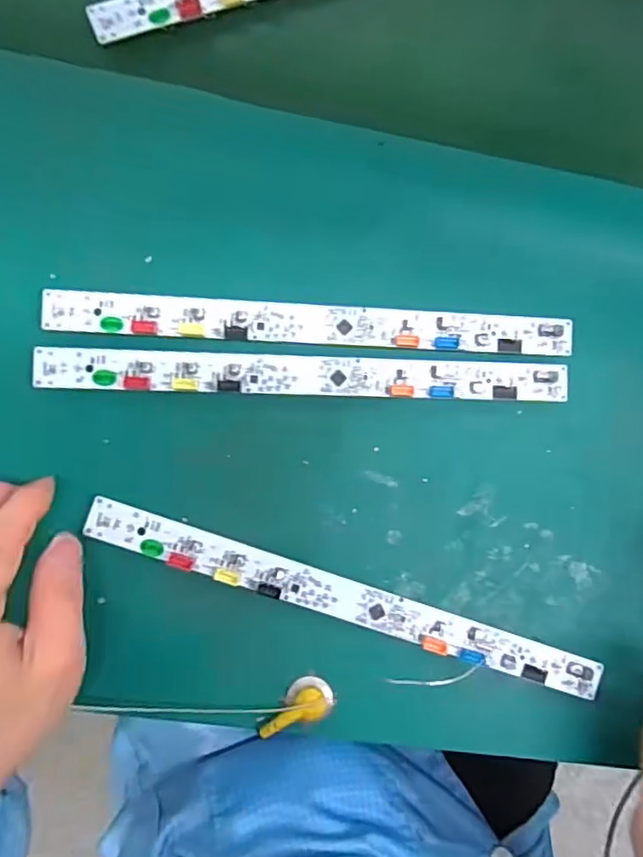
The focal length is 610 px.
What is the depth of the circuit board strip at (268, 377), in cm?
33.9
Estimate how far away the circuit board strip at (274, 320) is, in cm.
33.9
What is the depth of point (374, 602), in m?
0.328
